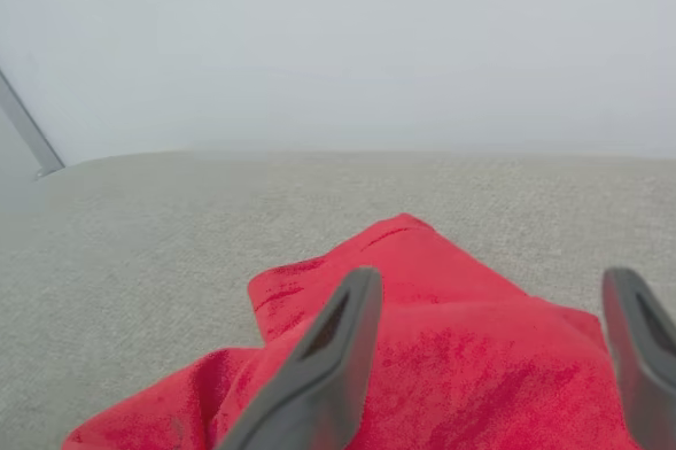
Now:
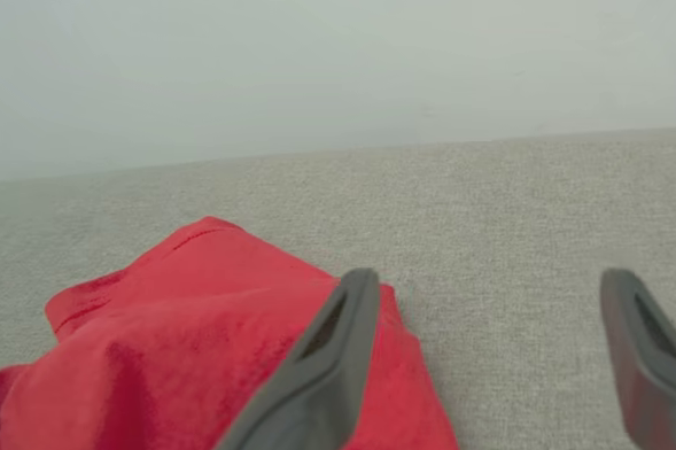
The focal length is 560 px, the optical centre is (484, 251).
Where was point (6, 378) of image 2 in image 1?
[224, 358]
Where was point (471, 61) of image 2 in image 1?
[665, 71]
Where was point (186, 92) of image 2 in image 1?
[372, 82]
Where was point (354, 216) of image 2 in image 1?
[545, 229]
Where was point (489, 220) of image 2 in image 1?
out of view
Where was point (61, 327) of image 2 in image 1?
[261, 306]
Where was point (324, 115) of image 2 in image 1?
[500, 115]
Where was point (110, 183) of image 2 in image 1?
[301, 164]
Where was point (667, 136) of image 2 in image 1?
out of view
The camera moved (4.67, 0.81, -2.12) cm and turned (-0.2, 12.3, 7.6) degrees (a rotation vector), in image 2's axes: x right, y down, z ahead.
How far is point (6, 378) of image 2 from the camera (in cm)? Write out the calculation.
Match in image 1: (224, 358)
Lens distortion: too large to triangulate
Estimated depth: about 20.9 cm
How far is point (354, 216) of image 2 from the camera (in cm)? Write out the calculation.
Match in image 1: (545, 229)
Lens distortion: small
Without the rotation = (545, 229) rotated by (0.2, -12.3, -7.6) degrees = (421, 227)
Shift in x = 421 - 354 = 67 px
Pixels from centre = 421 - 484 = -63 px
Depth = (focal length * move right - pixels from centre * move ahead) / shift = (560 * 4.67 - (-63) * (-2.12)) / 67 = (2615.2 - 133.56) / 67 = 2481.64 / 67 = 37.0 cm
